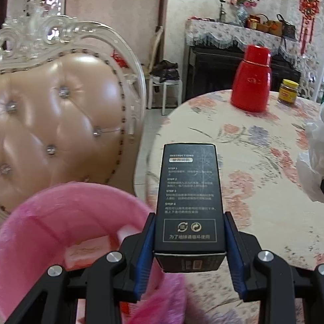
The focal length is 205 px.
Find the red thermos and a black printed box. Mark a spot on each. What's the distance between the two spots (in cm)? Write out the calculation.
Red thermos: at (253, 78), depth ≈ 61.2 cm
Black printed box: at (189, 195), depth ≈ 11.8 cm
Offset across the image ≈ 38.0 cm
Depth offset = 61.2 - 11.8 = 49.4 cm
Straight-line distance = √(offset across the image² + depth offset²) = √(38.0² + 49.4²) = 62.3 cm
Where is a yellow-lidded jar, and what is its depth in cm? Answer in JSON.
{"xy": [288, 92], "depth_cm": 78.7}
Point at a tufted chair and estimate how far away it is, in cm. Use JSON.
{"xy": [38, 129], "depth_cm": 32.7}
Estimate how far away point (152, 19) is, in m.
2.967
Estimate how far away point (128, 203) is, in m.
0.254
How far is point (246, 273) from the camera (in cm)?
7.1
